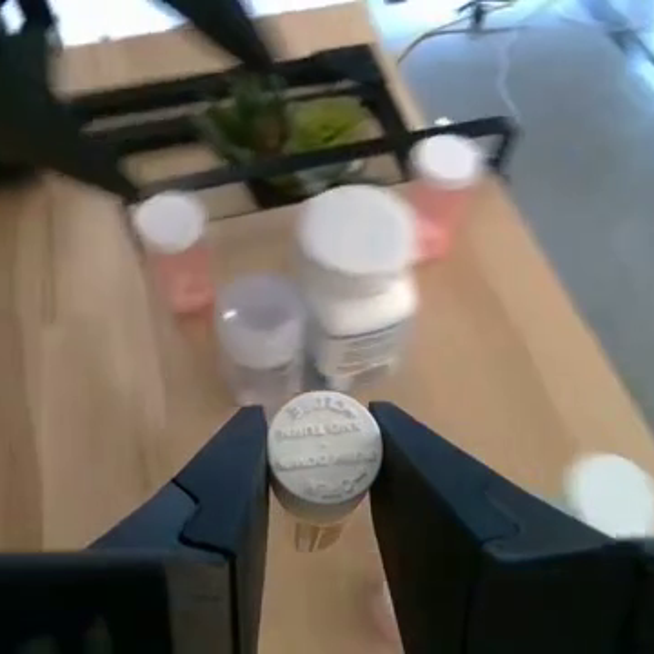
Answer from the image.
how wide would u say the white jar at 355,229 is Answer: approx. 4.0 cm
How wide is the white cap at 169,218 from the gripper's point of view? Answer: approx. 2.7 cm
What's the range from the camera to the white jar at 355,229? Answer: approx. 19.9 cm
